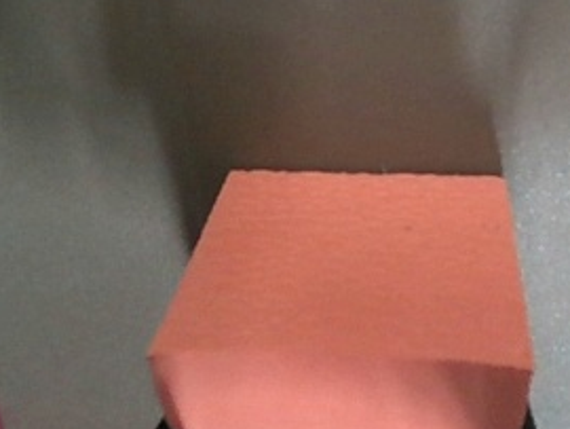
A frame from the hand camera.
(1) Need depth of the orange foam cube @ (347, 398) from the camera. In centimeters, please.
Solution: 12.9
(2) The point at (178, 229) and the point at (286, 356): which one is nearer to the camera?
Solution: point at (286, 356)
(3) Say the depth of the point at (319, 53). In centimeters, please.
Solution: 16.2
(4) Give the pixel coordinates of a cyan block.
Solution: not found
